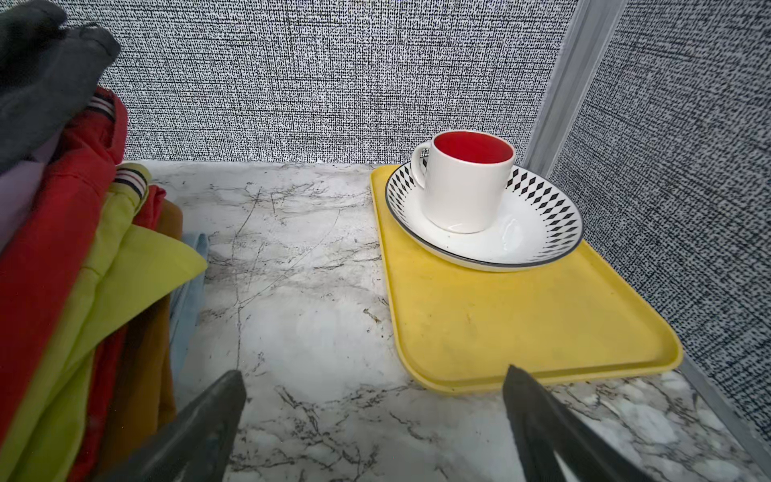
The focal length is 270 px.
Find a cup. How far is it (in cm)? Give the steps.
Position in the image: (468, 184)
Edge pixels: (443, 229), (470, 131)
Size in pixels = √((470 − 443)² + (229 − 131)²) = 102 px
True size ≈ 10.7 cm
Distance from the camera = focal length × true size / size in pixels = 270 × 10.7 / 102 = 28.3 cm
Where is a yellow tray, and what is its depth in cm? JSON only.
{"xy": [522, 325], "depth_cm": 22.5}
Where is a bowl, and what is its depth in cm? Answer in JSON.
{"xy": [522, 233], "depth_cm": 30.4}
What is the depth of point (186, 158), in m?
0.455
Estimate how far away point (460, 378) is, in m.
0.192
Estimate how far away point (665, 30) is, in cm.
30.1
